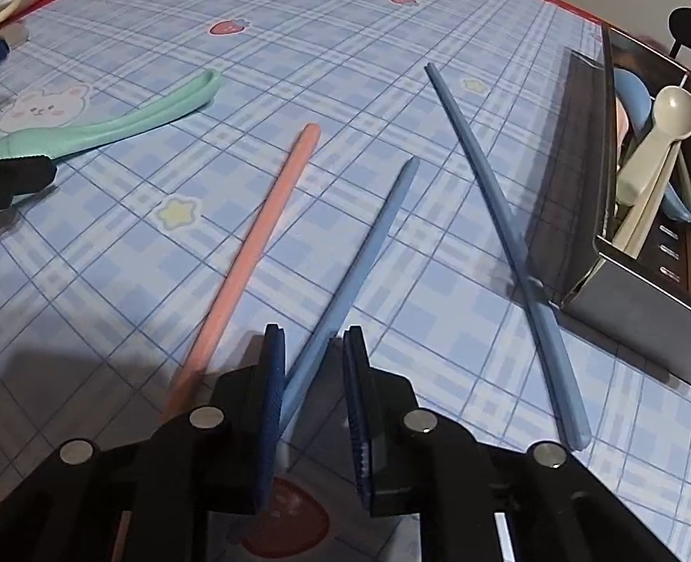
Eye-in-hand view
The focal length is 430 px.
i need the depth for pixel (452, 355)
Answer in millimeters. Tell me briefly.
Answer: From the viewpoint of this photo, pixel (452, 355) is 140 mm away.
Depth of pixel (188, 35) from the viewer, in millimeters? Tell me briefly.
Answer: Pixel (188, 35) has a depth from the camera of 246 mm.
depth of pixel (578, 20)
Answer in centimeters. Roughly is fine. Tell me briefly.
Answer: The camera sees pixel (578, 20) at a depth of 36 cm.
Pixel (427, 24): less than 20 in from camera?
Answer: Yes.
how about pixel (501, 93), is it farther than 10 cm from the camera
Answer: Yes.
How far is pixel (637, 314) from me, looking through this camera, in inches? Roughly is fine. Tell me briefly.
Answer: Along the camera's viewing axis, pixel (637, 314) is 5 in out.
